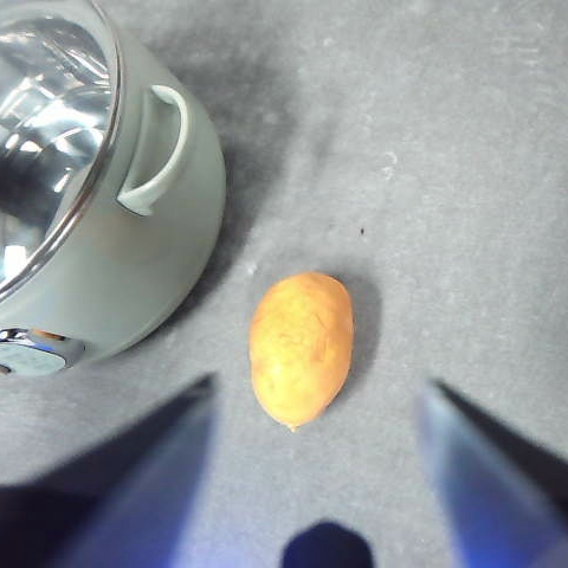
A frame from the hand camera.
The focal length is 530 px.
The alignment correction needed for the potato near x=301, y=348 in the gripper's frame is 0.010 m left and 0.072 m down.
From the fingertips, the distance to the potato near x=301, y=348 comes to 0.168 m.
